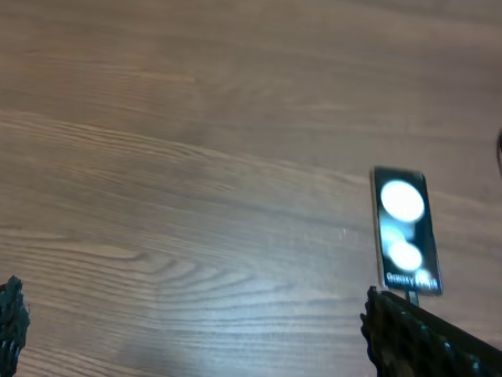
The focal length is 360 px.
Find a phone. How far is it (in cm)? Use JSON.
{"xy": [408, 257], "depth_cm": 43.7}
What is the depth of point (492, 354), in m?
0.061
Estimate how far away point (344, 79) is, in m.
0.568
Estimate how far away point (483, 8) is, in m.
0.658
